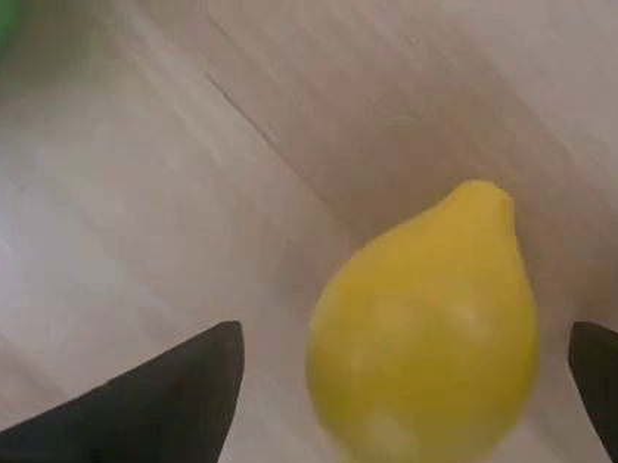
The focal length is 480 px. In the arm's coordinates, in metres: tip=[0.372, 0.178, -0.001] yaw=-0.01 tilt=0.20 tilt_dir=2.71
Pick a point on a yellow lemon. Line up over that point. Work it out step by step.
Yellow lemon: at (422, 332)
Going straight down, the gripper lands at: (422, 347)
Offset right in the picture ≈ 0.002 m
Offset up in the picture ≈ 0.015 m
Picture right, in the arm's axes = (cos(yaw), sin(yaw)) = (cos(-0.01), sin(-0.01)) = (1.000, -0.010)
Picture up, in the arm's axes = (-sin(yaw), cos(yaw)) = (0.010, 1.000)
Move = offset right × picture right + offset up × picture up = 0.002 × (1.000, -0.010) + 0.015 × (0.010, 1.000) = (0.002, 0.015) m
Goal = tip + move = (0.372, 0.178) + (0.002, 0.015) = (0.374, 0.193) m
Distance to move = √(0.002² + 0.015²) = 0.015 m
Lined up already (within 0.02 m)? 0.015 < 0.02, so yes
